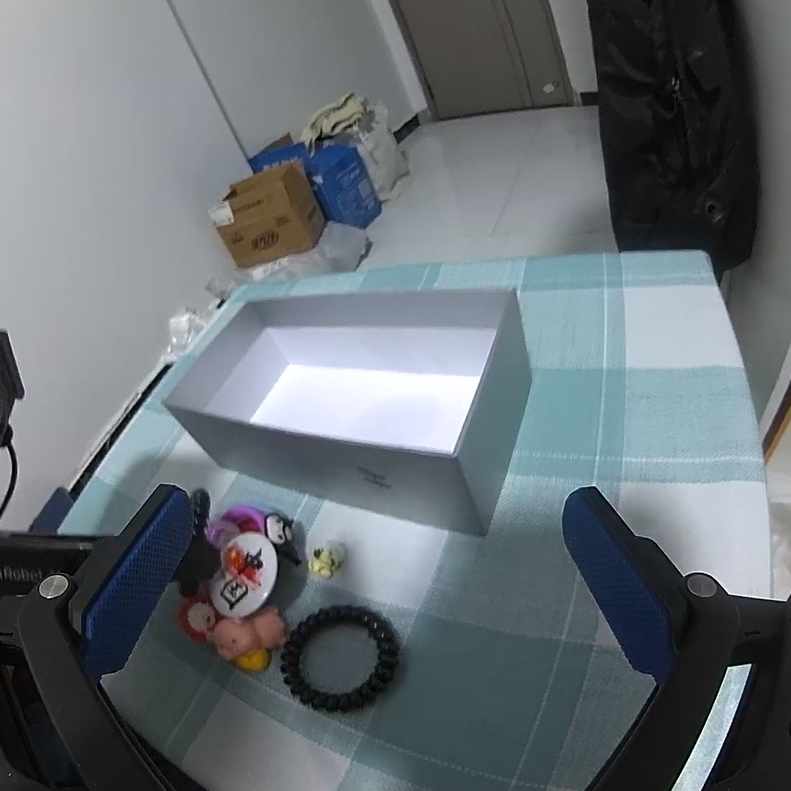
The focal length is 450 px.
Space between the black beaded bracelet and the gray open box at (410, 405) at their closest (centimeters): 4.4
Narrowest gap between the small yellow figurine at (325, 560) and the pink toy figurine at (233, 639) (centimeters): 2.7
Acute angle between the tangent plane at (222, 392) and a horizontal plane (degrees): 87
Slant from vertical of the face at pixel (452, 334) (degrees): 3
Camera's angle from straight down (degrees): 47
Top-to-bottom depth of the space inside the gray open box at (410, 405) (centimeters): 6.1
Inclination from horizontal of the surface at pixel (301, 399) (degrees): 3
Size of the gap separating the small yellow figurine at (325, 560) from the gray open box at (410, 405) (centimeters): 1.9
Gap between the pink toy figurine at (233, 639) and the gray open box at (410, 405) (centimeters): 6.1
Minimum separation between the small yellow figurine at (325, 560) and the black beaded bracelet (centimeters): 2.1
